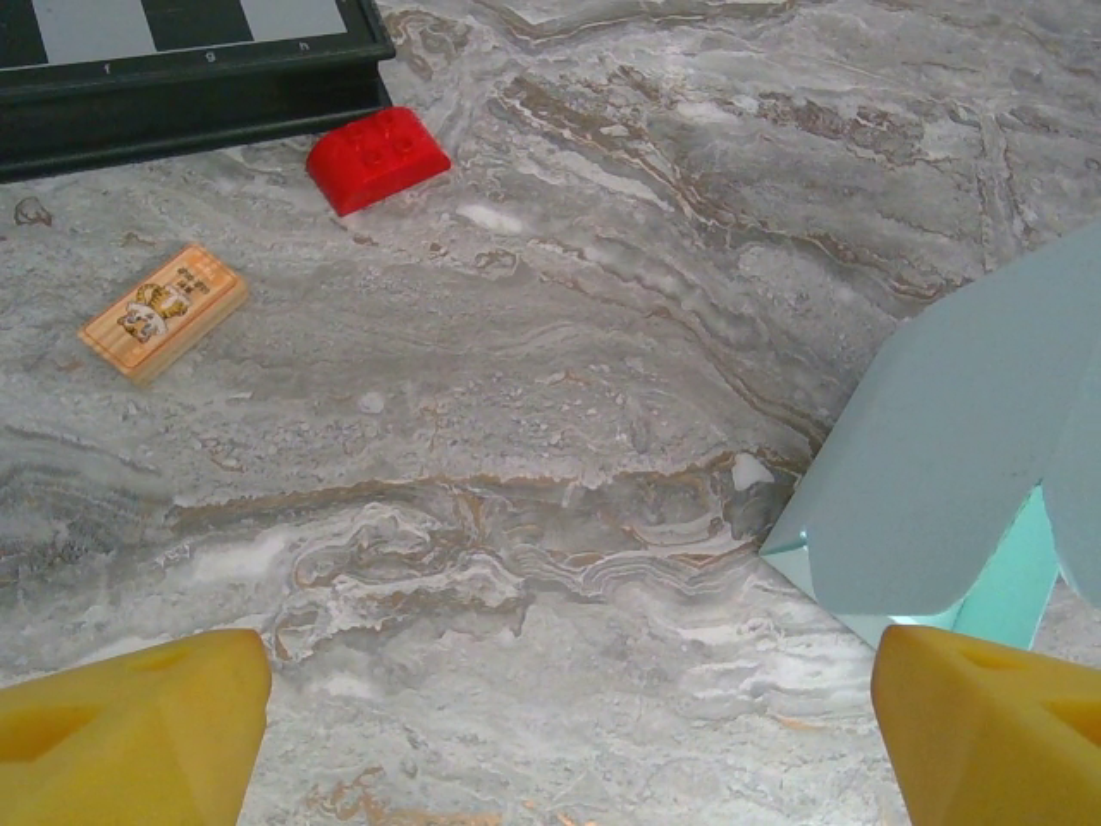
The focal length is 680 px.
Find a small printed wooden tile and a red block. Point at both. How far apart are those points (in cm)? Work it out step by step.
Small printed wooden tile: at (190, 296), depth ≈ 27.9 cm
Red block: at (384, 154), depth ≈ 32.0 cm
Offset in the image plane ≈ 10.3 cm
Depth offset = 32.0 - 27.9 = 4.1 cm
Straight-line distance = sqrt(offset in the image plane^2 + depth offset^2) = sqrt(10.3^2 + 4.1^2) = 11.1 cm
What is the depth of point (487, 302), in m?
0.326
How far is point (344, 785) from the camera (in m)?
0.246
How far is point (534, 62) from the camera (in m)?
0.384
